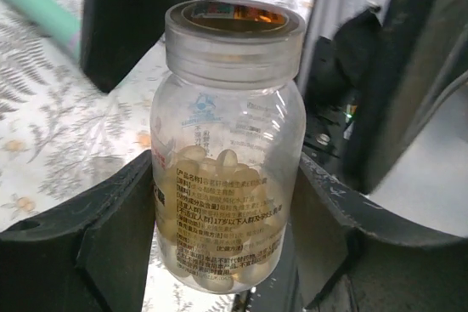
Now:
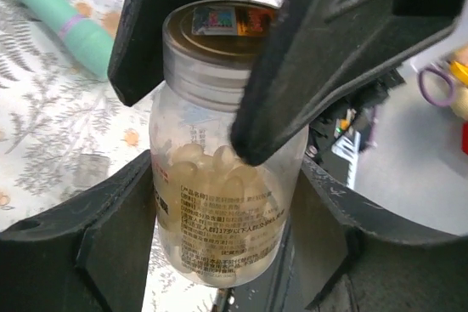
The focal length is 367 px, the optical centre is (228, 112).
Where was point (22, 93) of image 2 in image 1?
[39, 105]
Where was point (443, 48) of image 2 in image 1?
hidden
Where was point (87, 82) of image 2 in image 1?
[99, 90]
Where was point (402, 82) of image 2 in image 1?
hidden
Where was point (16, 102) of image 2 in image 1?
[34, 114]
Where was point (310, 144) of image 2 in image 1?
[322, 133]
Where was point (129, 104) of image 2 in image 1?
[107, 93]
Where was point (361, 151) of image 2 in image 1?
hidden
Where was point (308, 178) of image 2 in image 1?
on the gripper
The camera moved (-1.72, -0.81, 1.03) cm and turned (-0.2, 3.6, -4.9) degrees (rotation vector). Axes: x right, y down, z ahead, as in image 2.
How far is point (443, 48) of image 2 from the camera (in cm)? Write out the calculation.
In image 1: hidden, so can't triangulate
Estimated depth ~ 39.5 cm
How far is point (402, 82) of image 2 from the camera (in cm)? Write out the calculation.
In image 1: hidden, so can't triangulate
Estimated depth ~ 43.3 cm
